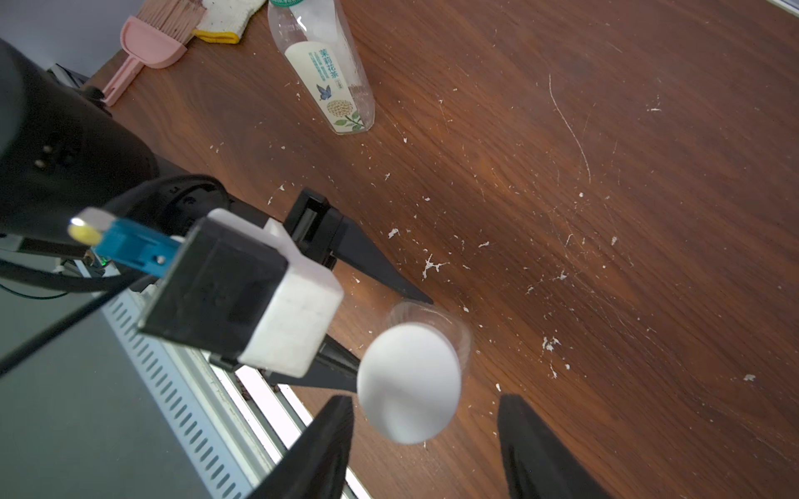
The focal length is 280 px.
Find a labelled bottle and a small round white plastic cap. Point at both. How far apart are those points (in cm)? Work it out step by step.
Labelled bottle: at (309, 26), depth ≈ 23.9 cm
Small round white plastic cap: at (392, 402), depth ≈ 10.2 cm
Gap across the image ≈ 24.5 cm
Depth gap = 23.9 − 10.2 = 13.7 cm
Total distance = √(gap across the image² + depth gap²) = √(24.5² + 13.7²) = 28.1 cm
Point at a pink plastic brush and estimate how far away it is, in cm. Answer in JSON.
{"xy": [156, 35], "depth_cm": 42.0}
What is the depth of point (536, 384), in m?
0.290
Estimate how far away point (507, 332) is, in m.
0.303
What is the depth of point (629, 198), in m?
0.323
